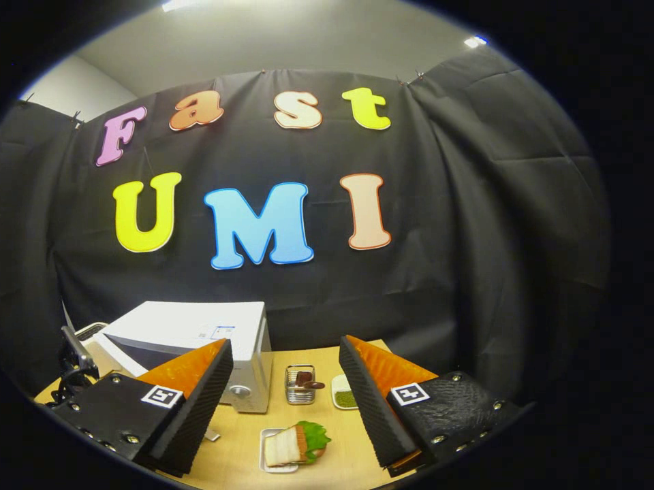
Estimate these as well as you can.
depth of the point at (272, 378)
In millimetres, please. Approximately 513 mm.
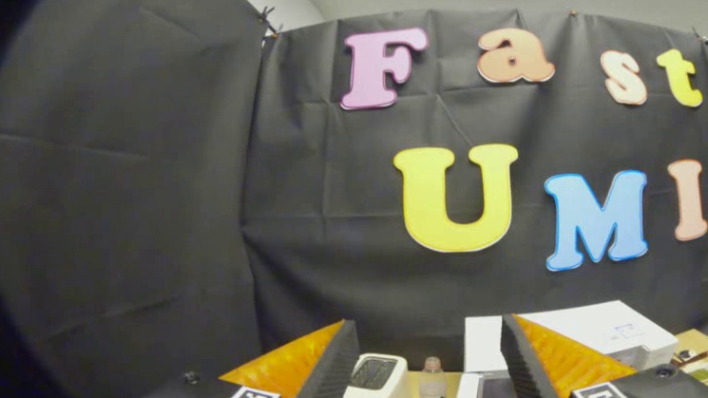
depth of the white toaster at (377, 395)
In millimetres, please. Approximately 502 mm.
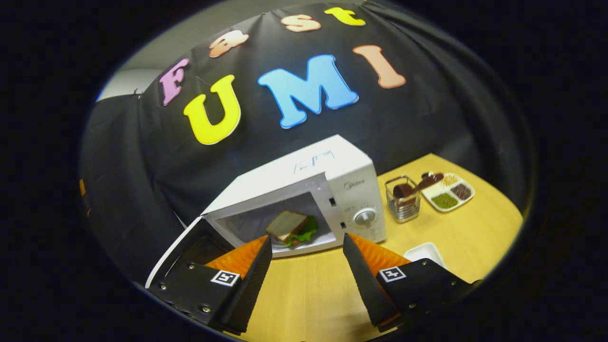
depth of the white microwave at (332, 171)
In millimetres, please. Approximately 244 mm.
